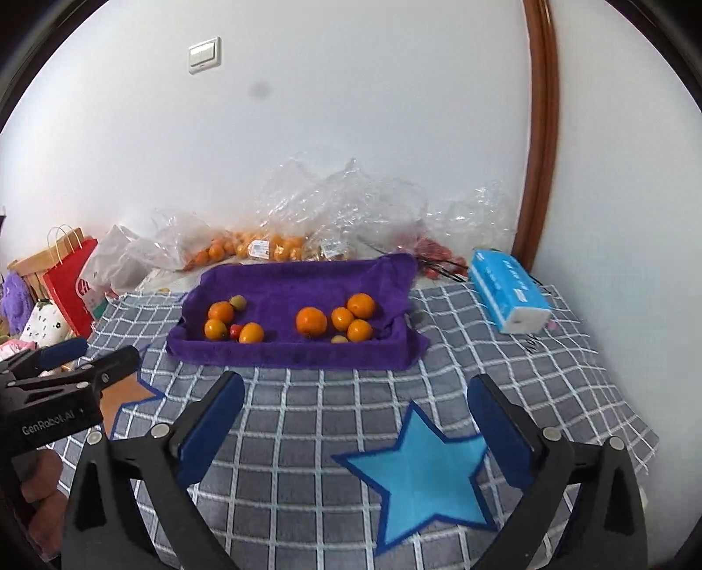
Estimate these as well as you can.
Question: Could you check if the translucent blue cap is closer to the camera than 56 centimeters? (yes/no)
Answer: No translucent blue cap in view.

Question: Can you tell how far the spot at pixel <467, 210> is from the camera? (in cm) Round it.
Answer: 53 centimeters.

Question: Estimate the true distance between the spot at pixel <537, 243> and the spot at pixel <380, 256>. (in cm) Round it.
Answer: 43 centimeters.

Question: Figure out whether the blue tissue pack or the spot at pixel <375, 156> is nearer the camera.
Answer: The blue tissue pack.

